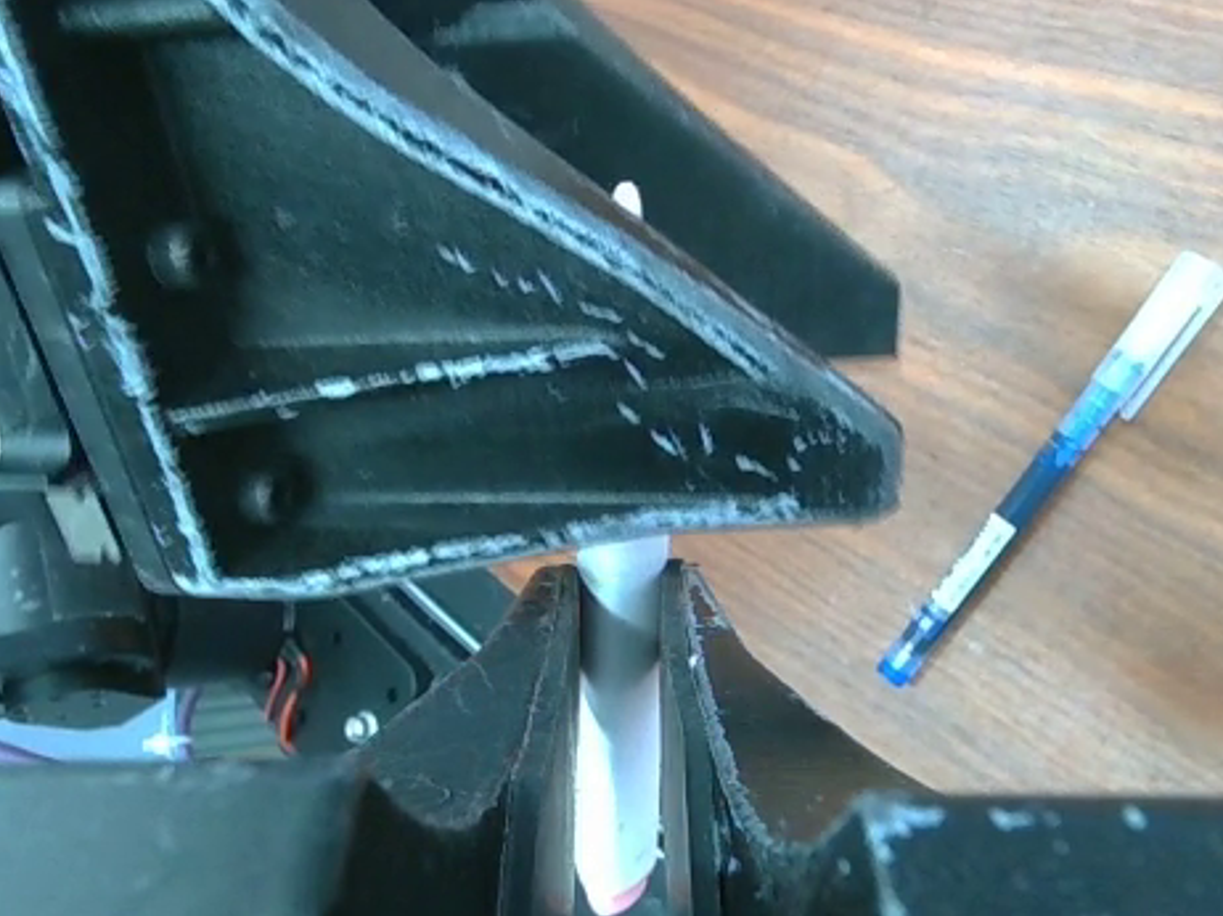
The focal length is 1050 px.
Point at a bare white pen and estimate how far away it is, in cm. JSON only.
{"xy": [618, 761], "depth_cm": 15.2}
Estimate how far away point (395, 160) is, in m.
0.10
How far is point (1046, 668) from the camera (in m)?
0.28
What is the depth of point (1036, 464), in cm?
28.2
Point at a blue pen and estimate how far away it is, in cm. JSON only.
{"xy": [1195, 284], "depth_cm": 26.6}
